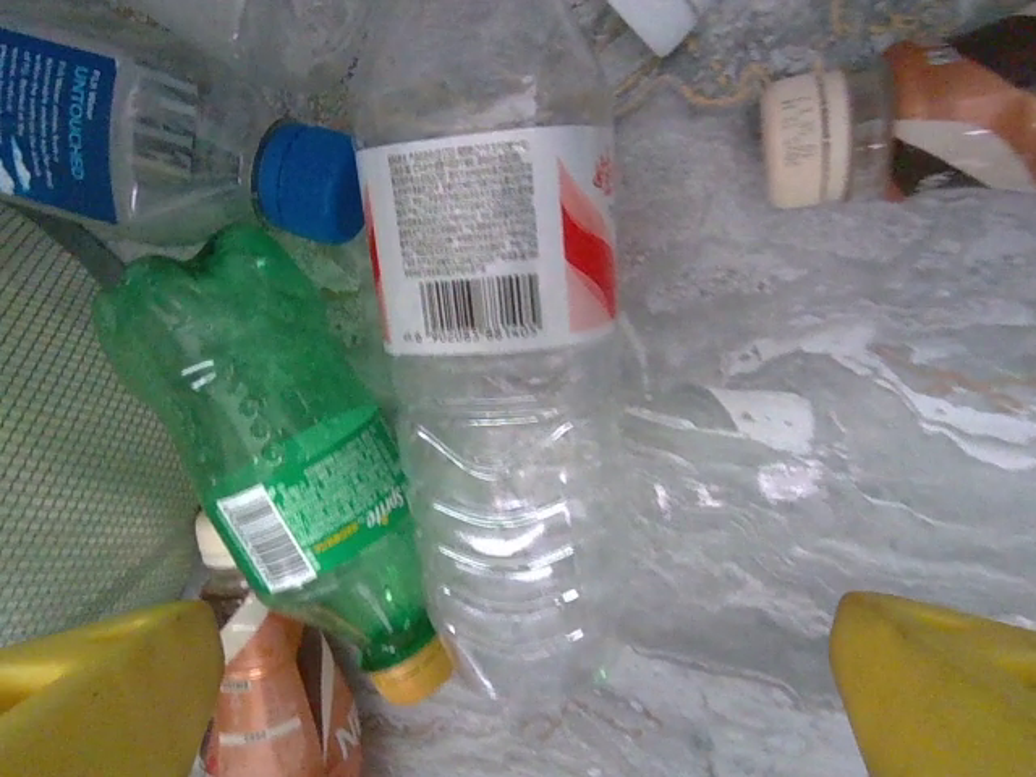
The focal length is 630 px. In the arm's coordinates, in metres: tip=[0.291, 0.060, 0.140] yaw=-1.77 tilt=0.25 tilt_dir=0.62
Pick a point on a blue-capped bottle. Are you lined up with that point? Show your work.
Blue-capped bottle: pixel (162, 130)
Spot straight below the gripper: (576, 453)
Offset right in the picture ≈ -0.105 m
Offset up in the picture ≈ 0.082 m
Picture right, in the arm's axes = (cos(yaw), sin(yaw)) = (cos(-1.77), sin(-1.77)) = (-0.198, -0.980)
Picture up, in the arm's axes = (-sin(yaw), cos(yaw)) = (0.980, -0.198)
Move = offset right × picture right + offset up × picture up = -0.105 × (-0.198, -0.980) + 0.082 × (0.980, -0.198) = (0.101, 0.087) m
Target = tip + move = (0.291, 0.060) + (0.101, 0.087) = (0.392, 0.147) m
Distance to move = √(0.101² + 0.087²) = 0.133 m
Lined up (within 0.02 m)? 0.133 ≥ 0.02, so no
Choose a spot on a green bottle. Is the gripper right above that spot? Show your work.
Green bottle: pixel (275, 470)
Spot straight below the gripper: (576, 453)
Offset right in the picture ≈ -0.081 m
Offset up in the picture ≈ -0.007 m
Picture right, in the arm's axes = (cos(yaw), sin(yaw)) = (cos(-1.77), sin(-1.77)) = (-0.198, -0.980)
Picture up, in the arm's axes = (-sin(yaw), cos(yaw)) = (0.980, -0.198)
Move = offset right × picture right + offset up × picture up = -0.081 × (-0.198, -0.980) + (-0.007) × (0.980, -0.198) = (0.009, 0.081) m
Target = tip + move = (0.291, 0.060) + (0.009, 0.081) = (0.300, 0.141) m
Distance to move = √(0.009² + 0.081²) = 0.081 m
Lined up (within 0.02 m)? 0.081 ≥ 0.02, so no
